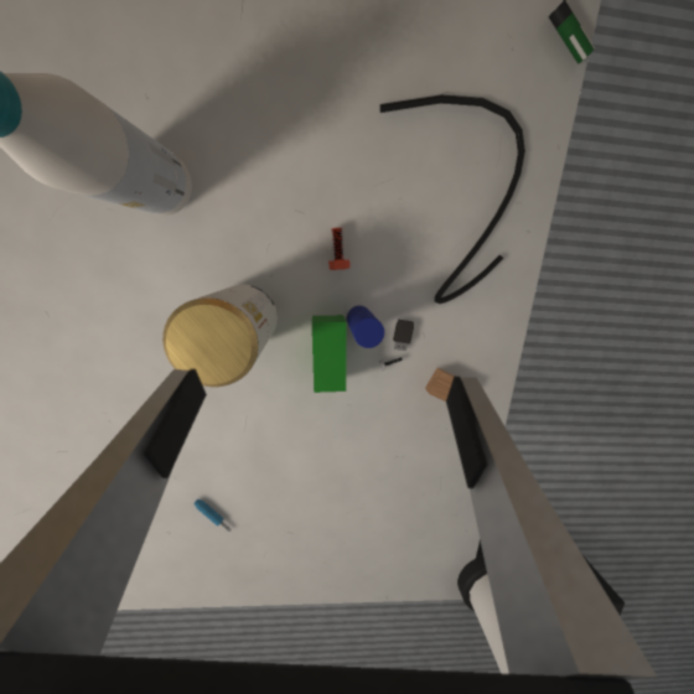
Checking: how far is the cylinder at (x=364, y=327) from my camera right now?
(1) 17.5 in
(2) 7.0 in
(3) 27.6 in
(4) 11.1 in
4
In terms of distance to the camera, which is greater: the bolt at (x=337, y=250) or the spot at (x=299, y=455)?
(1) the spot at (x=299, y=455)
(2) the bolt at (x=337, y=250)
1
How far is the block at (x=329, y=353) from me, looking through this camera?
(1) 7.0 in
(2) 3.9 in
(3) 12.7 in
3
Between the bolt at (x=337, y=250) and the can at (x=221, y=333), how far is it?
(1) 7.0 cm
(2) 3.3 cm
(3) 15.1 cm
3
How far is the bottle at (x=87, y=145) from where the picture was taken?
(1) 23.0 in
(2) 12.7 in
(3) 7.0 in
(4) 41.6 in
3
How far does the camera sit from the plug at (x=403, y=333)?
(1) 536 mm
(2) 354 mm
2
